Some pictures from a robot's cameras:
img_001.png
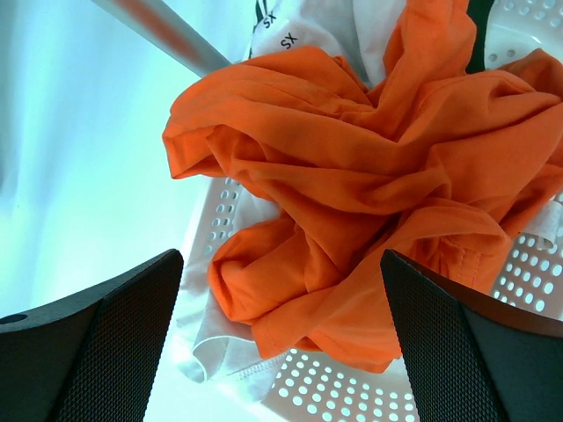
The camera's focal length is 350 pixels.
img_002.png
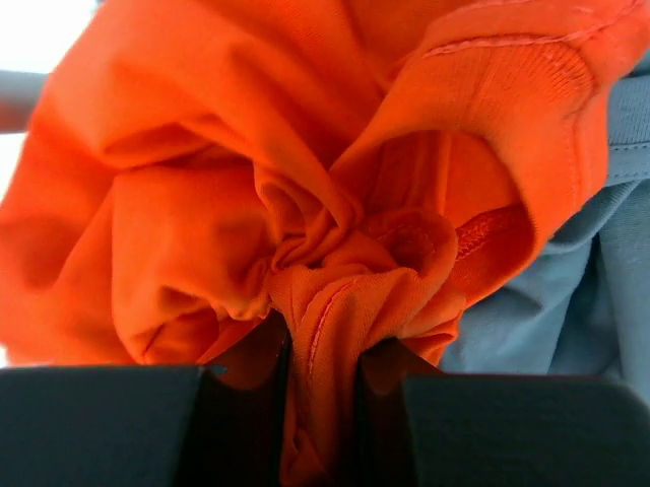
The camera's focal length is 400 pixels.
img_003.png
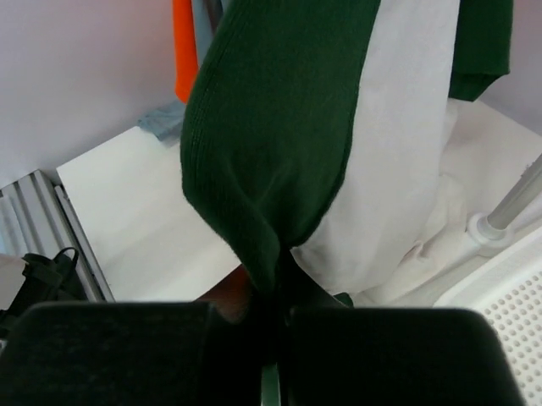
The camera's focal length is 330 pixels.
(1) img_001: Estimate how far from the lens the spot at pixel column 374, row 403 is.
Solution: It's roughly 26.1 cm from the lens.
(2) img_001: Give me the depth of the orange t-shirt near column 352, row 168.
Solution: I'd estimate 17.6 cm.
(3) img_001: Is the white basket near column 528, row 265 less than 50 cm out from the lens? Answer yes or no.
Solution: yes
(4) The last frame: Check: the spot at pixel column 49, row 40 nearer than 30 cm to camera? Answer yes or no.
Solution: no
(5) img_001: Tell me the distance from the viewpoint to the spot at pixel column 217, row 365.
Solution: I'd estimate 23.5 cm.
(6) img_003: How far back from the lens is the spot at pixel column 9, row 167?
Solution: 57.5 cm.
